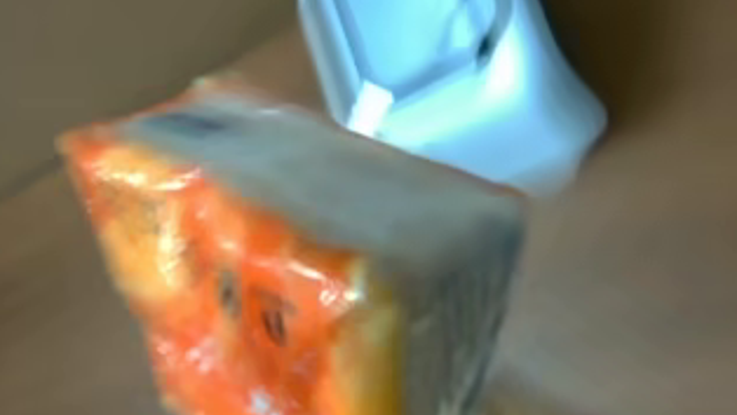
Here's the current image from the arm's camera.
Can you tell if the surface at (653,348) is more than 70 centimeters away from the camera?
No.

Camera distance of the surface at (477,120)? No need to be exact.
30 centimeters.

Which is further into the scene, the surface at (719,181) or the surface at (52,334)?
The surface at (52,334).

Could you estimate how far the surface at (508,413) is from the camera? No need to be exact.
32 centimeters.

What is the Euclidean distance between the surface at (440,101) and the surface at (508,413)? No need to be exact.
13 centimeters.

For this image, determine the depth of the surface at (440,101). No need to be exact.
31 centimeters.

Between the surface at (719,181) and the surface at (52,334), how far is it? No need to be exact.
47 centimeters.

